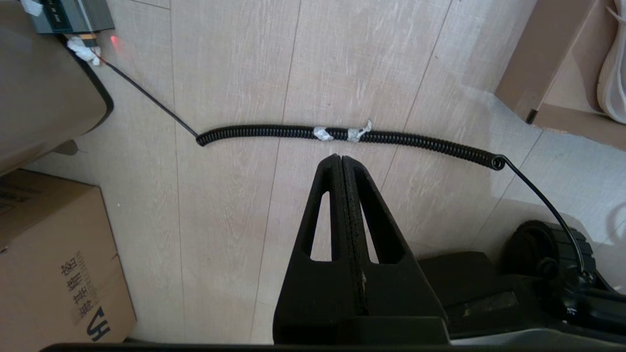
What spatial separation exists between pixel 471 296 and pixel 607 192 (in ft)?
1.033

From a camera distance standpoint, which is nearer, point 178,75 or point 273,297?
point 178,75

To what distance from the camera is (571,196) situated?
52.9 centimetres

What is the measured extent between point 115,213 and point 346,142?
2.035 feet

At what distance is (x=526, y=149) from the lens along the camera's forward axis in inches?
19.99

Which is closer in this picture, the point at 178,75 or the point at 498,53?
the point at 498,53

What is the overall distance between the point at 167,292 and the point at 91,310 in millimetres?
186

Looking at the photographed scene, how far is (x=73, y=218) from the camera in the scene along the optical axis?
72.5cm

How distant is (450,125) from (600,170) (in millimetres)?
247

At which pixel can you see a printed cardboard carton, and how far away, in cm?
[54,264], 70.9 cm

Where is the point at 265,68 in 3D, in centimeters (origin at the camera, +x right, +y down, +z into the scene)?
(-7.4, -18.4, 53.2)

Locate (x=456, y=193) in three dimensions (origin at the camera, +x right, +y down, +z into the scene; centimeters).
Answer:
(26.1, 2.6, 56.6)

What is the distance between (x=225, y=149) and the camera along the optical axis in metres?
0.629

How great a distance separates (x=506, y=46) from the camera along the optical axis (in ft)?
1.456

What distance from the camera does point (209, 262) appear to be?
0.818 metres

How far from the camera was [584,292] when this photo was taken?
1.181ft

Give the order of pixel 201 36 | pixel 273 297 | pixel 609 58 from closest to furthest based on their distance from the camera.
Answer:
pixel 609 58
pixel 201 36
pixel 273 297

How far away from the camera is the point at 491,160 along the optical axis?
426 millimetres
